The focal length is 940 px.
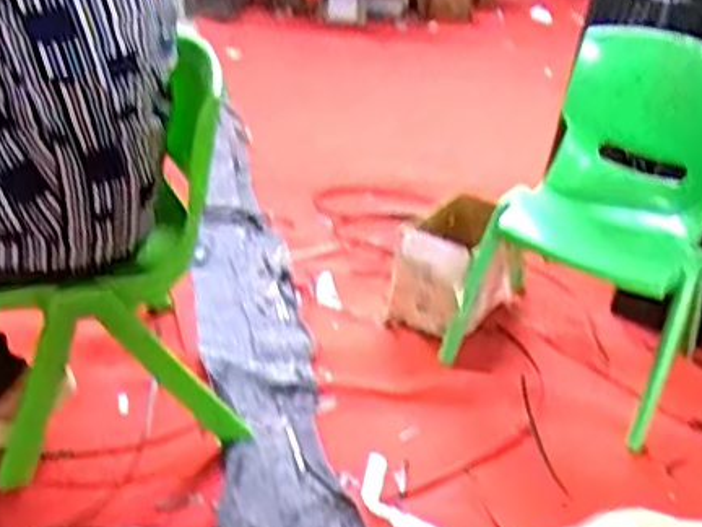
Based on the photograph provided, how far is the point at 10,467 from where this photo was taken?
47.08 inches

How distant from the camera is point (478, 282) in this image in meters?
1.527

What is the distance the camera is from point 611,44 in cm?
146.0

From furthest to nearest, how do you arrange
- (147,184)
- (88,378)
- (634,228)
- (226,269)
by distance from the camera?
(226,269), (634,228), (88,378), (147,184)

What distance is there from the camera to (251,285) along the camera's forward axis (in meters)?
1.668

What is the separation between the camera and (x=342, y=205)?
1.890 metres

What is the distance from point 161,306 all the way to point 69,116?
1.563ft

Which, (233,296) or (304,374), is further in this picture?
(233,296)

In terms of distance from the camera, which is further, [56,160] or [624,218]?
[624,218]

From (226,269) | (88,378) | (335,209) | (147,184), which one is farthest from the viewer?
(335,209)

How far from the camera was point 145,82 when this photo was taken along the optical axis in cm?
110.4

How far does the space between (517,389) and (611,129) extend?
45.6 cm

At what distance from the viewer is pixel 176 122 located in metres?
1.171

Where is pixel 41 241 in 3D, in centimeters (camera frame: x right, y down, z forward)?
(-33.8, -2.4, 102.6)

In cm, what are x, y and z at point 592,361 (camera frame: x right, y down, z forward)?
(41.5, 16.9, 162.6)

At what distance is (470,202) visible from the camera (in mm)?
1699

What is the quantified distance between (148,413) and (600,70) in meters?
0.861

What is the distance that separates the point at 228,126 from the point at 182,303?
32.04 inches

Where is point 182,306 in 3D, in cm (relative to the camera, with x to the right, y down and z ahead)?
(-26.5, 6.8, 147.9)

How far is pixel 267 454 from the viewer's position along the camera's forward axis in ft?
4.203

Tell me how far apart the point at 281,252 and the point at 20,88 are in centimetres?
79.1

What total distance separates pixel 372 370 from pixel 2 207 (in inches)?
26.07

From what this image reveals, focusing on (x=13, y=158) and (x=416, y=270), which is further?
(x=416, y=270)
